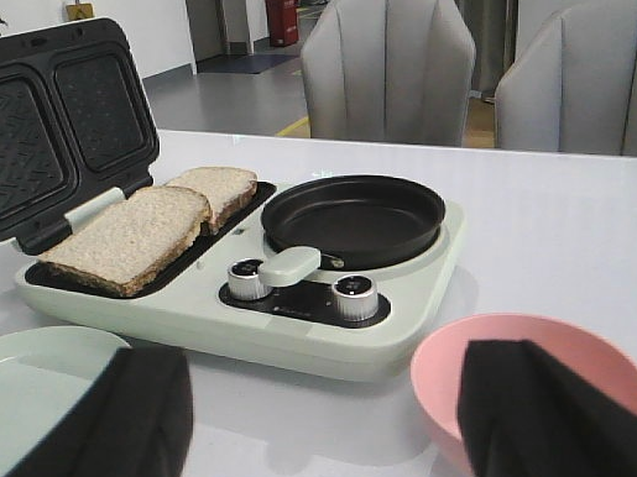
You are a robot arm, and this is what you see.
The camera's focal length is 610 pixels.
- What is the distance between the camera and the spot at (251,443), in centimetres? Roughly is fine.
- Close to 41 cm.
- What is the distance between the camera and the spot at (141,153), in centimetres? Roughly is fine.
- Close to 69 cm.
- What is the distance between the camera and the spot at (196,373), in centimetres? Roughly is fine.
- Close to 48 cm.
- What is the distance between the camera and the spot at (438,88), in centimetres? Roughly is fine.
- Close to 172 cm.
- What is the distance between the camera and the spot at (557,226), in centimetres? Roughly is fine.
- Close to 66 cm.
